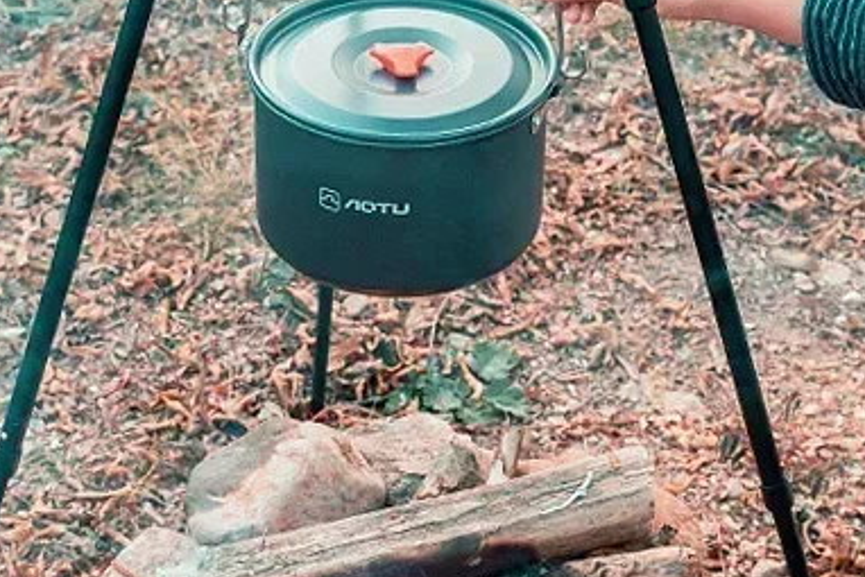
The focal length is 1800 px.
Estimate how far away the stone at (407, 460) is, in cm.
301.2
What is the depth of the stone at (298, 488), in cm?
286.5
